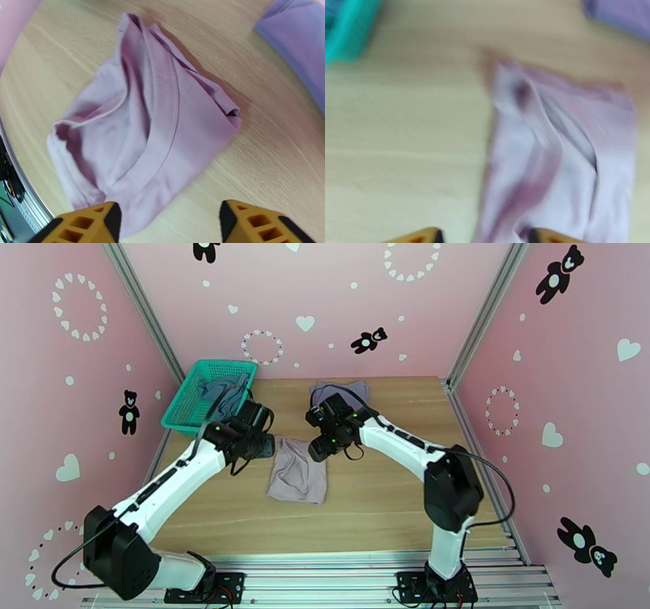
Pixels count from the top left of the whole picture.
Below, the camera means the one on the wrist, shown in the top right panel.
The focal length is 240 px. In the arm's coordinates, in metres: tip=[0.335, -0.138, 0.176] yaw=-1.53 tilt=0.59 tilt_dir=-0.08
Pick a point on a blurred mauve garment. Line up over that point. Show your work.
Blurred mauve garment: at (564, 152)
Spot straight below the gripper: (472, 179)
Gap right in the image ~ 0.103 m
Gap up in the image ~ 0.029 m
Image right, in the arm's axes = (cos(yaw), sin(yaw)) = (cos(-1.53), sin(-1.53)) = (0.041, -0.999)
Image up, in the arm's axes = (-sin(yaw), cos(yaw)) = (0.999, 0.041)
Move = gap right * image right + gap up * image up = 0.103 * (0.041, -0.999) + 0.029 * (0.999, 0.041) = (0.033, -0.102) m
Target = tip + move = (0.335, -0.138) + (0.033, -0.102) = (0.368, -0.240) m
Length of the move = sqrt(0.033**2 + (-0.102)**2) = 0.107 m
Lined up already (within 0.02 m)? 0.107 >= 0.02, so no
